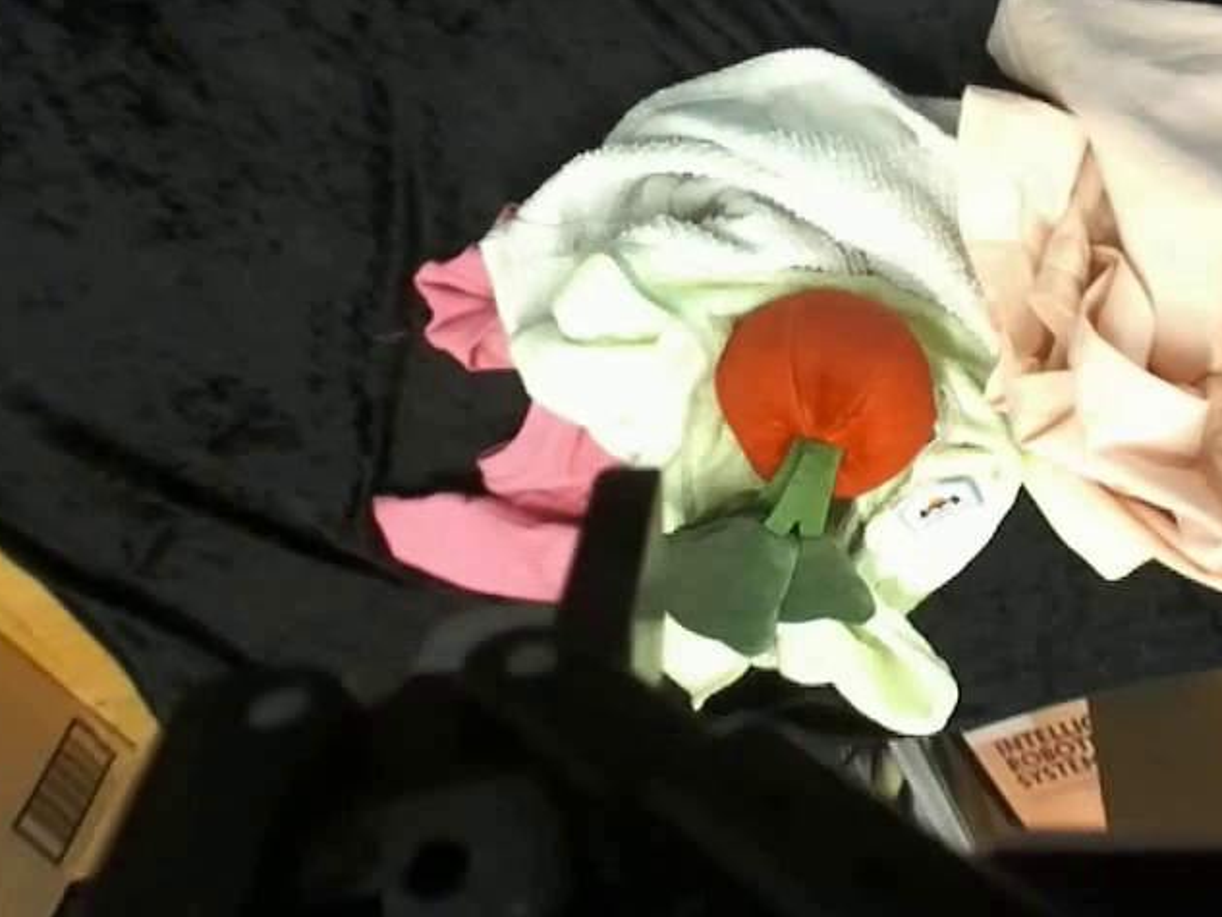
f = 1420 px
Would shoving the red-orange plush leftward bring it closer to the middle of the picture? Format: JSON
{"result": "yes"}

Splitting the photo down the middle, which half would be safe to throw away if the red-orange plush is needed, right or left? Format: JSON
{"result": "left"}

